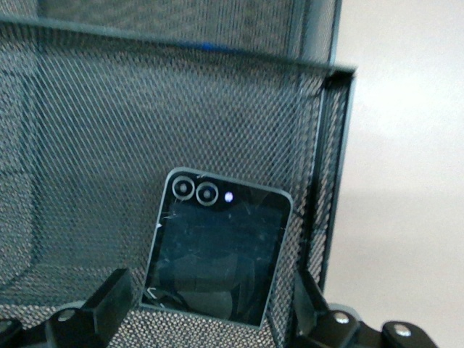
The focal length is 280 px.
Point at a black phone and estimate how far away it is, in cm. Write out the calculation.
Pixel: (216, 254)
Edge pixels: (201, 315), (232, 180)
Apparent span = √((232 − 201)² + (315 − 180)²) = 139 px
Physical span ≈ 8.0 cm
Distance = focal length × physical span / apparent span = 280 × 8.0 / 139 = 16.1 cm
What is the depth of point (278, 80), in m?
0.286
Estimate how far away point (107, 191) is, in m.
0.284
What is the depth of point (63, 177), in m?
0.278
